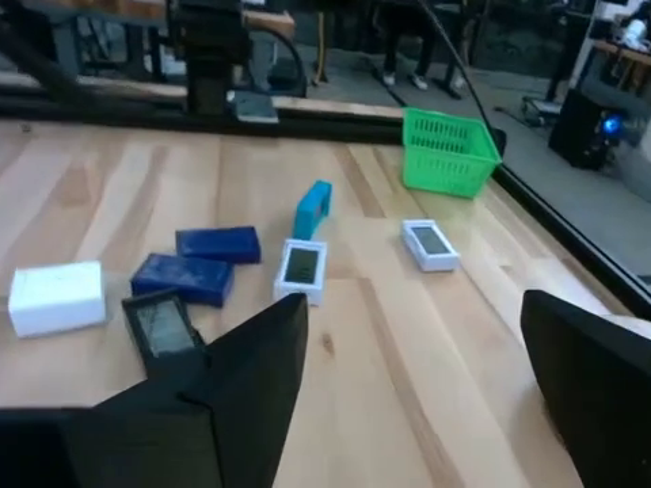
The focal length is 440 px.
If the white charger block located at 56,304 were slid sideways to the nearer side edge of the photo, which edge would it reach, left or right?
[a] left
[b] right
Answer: [a]
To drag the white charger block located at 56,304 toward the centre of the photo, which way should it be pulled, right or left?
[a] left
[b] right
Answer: [b]
